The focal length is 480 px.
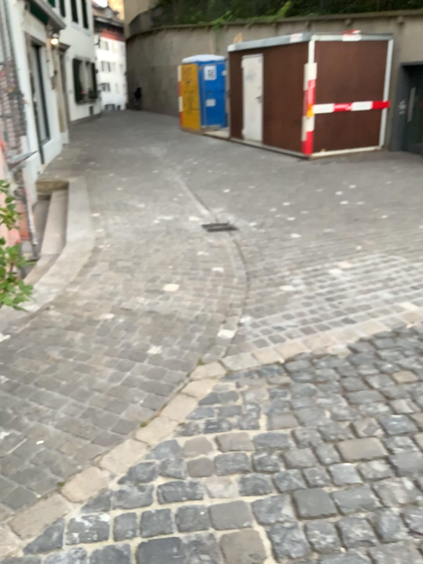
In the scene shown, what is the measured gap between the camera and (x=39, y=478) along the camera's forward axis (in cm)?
199

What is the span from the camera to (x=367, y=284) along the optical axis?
12.9ft

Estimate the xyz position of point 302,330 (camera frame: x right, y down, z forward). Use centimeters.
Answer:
(61, 34, 325)

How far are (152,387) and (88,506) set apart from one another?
83cm

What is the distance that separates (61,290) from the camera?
3.85 meters

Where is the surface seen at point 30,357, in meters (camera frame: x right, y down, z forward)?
(-1.10, 0.47, 2.89)

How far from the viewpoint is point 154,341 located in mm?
3107

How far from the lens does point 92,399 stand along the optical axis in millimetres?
2498

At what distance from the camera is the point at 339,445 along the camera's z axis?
218 cm

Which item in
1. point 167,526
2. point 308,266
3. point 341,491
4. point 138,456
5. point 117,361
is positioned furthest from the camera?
point 308,266

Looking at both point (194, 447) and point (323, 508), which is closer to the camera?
point (323, 508)

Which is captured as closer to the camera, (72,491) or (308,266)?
(72,491)

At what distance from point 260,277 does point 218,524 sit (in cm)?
257

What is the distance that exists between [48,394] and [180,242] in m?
2.69

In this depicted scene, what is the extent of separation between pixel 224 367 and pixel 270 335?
514 mm

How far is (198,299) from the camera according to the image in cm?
372

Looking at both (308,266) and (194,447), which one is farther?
(308,266)

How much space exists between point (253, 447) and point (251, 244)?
2.98 metres

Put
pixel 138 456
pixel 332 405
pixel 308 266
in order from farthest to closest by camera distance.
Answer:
pixel 308 266 > pixel 332 405 > pixel 138 456

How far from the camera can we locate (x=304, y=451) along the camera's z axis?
2146mm

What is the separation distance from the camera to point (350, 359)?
114 inches

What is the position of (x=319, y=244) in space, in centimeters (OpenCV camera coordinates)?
(111, -37, 491)

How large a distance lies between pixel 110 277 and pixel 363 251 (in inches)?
96.8
